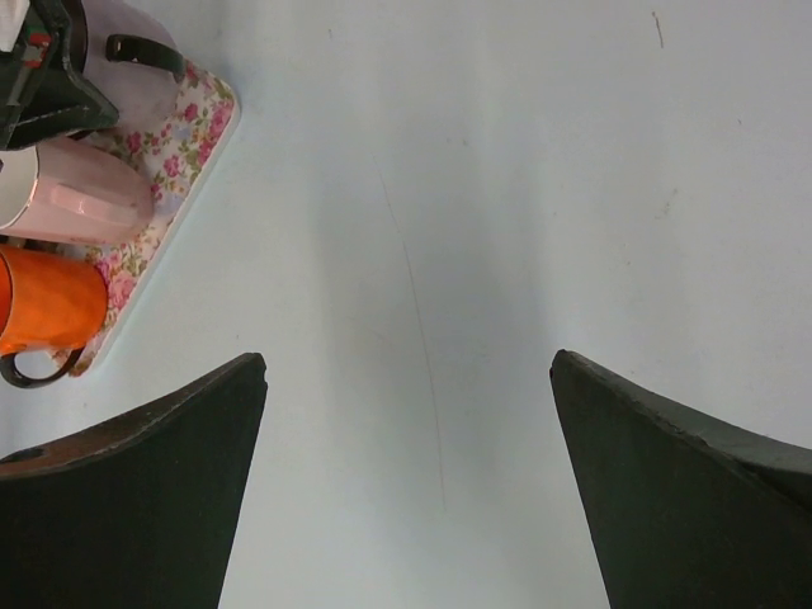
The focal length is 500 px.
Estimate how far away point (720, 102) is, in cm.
29.3
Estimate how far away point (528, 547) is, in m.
0.316
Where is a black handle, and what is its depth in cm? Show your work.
Location: (133, 50)
Edges: (107, 43), (185, 67)
Size in the image = √((185 - 107)² + (67 - 43)²) = 82 px
True size ≈ 4.9 cm
Distance = focal length × true size / size in the image = 500 × 4.9 / 82 = 29.9 cm
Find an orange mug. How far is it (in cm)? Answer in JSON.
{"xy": [52, 294], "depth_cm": 39.6}
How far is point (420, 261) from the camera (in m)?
0.352
